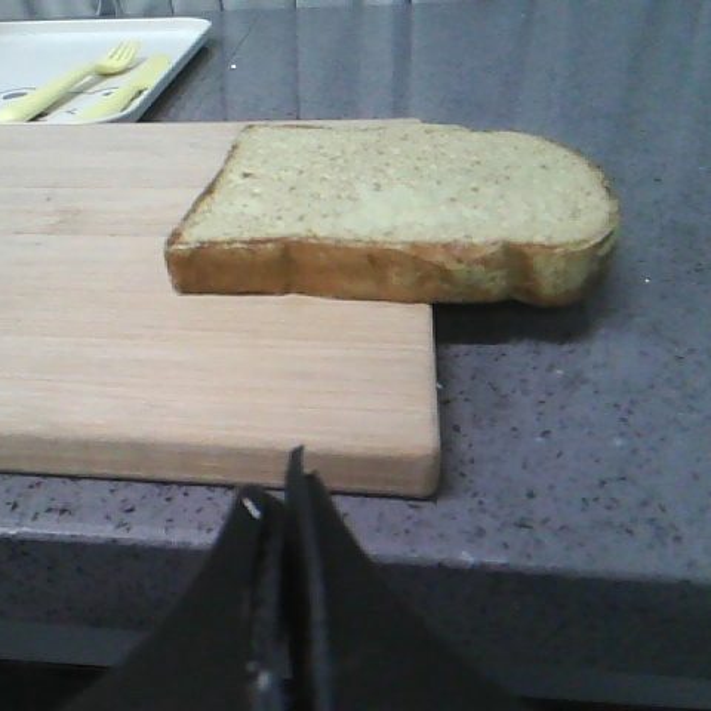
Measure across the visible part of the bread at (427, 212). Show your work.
Real span ~ 13.9 cm
Edges: (195, 203), (617, 220)
Apparent span = sqrt((617 - 195)**2 + (220 - 203)**2) = 422 px
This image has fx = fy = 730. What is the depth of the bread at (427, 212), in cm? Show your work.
Distance = focal length * real span / apparent span = 730 * 13.9 / 422 = 24.0 cm
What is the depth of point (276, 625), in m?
0.09
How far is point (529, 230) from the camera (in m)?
0.23
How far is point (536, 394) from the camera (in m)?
0.21
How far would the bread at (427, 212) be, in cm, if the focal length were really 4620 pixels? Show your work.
Distance = focal length * real span / apparent span = 4620 * 13.9 / 422 = 152.2 cm
